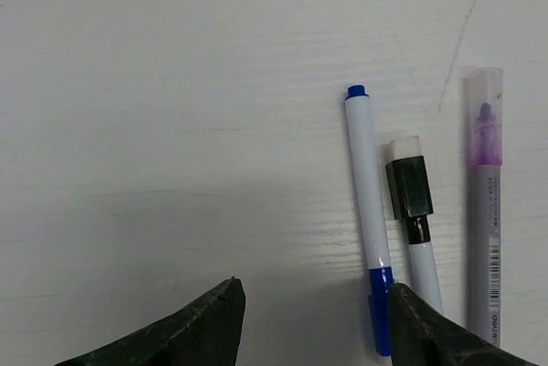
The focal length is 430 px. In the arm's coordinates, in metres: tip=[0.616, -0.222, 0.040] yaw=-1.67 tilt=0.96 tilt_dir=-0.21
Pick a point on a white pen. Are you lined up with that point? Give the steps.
White pen: at (486, 79)
Spot straight below the gripper: (307, 289)
Offset right in the picture ≈ 0.069 m
Offset up in the picture ≈ 0.084 m
Picture right, in the arm's axes = (cos(yaw), sin(yaw)) = (cos(-1.67), sin(-1.67)) = (-0.099, -0.995)
Picture up, in the arm's axes = (-sin(yaw), cos(yaw)) = (0.995, -0.099)
Move = offset right * picture right + offset up * picture up = 0.069 * (-0.099, -0.995) + 0.084 * (0.995, -0.099) = (0.077, -0.077) m
New position = tip + move = (0.616, -0.222) + (0.077, -0.077) = (0.693, -0.299) m
Distance to move = sqrt(0.077^2 + (-0.077)^2) = 0.109 m
Lined up (within 0.02 m)? 0.109 >= 0.02, so no
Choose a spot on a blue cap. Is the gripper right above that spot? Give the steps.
Blue cap: at (356, 90)
Spot straight below the gripper: (307, 289)
Offset right in the picture ≈ 0.016 m
Offset up in the picture ≈ 0.077 m
Picture right, in the arm's axes = (cos(yaw), sin(yaw)) = (cos(-1.67), sin(-1.67)) = (-0.099, -0.995)
Picture up, in the arm's axes = (-sin(yaw), cos(yaw)) = (0.995, -0.099)
Move = offset right * picture right + offset up * picture up = 0.016 * (-0.099, -0.995) + 0.077 * (0.995, -0.099) = (0.075, -0.024) m
New position = tip + move = (0.616, -0.222) + (0.075, -0.024) = (0.691, -0.246) m
Distance to move = sqrt(0.075^2 + (-0.024)^2) = 0.079 m
Lined up (within 0.02 m)? 0.079 >= 0.02, so no
